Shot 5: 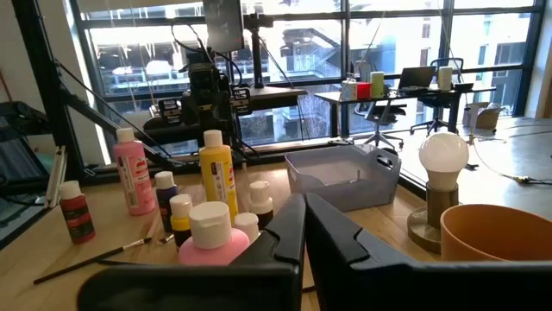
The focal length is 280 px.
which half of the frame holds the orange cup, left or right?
right
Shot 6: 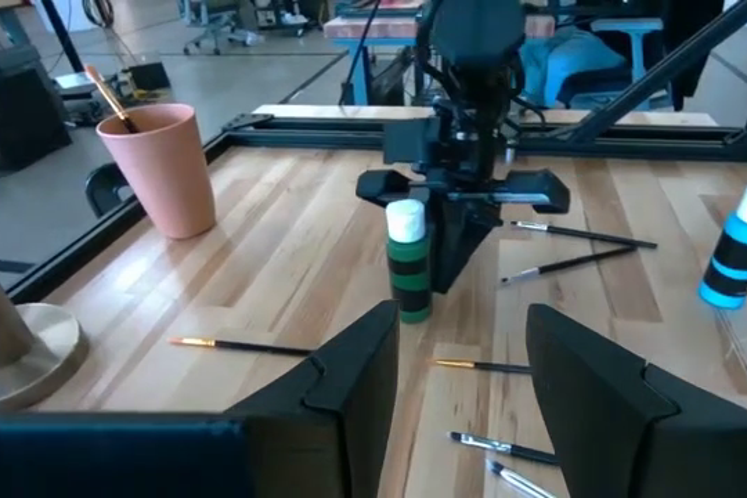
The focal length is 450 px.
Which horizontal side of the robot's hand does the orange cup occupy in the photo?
left
